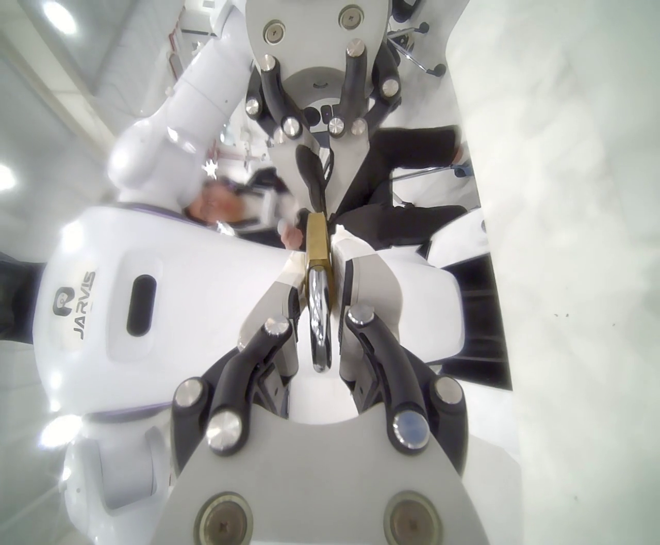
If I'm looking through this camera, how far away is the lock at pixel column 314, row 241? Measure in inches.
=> 4.5 in
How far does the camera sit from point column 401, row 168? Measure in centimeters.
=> 91.7 cm
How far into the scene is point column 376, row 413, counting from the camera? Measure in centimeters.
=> 6.2 cm
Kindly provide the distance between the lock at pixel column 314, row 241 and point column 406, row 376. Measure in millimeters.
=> 69 mm
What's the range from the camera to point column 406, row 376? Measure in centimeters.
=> 6.7 cm
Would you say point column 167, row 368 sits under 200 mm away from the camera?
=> No
